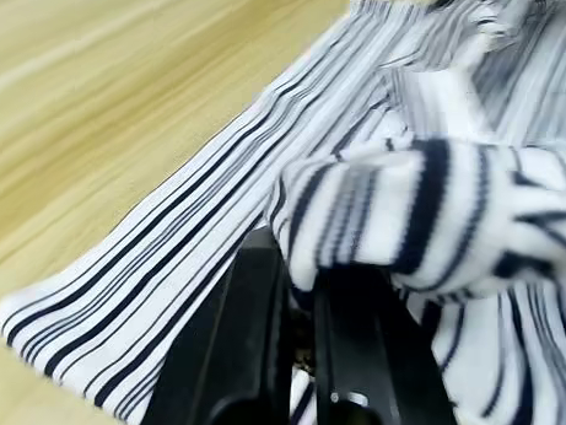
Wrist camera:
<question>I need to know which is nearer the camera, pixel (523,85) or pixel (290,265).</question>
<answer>pixel (290,265)</answer>
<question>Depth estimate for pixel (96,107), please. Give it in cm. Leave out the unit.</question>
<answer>24</answer>
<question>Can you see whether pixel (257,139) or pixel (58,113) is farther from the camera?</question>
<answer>pixel (58,113)</answer>
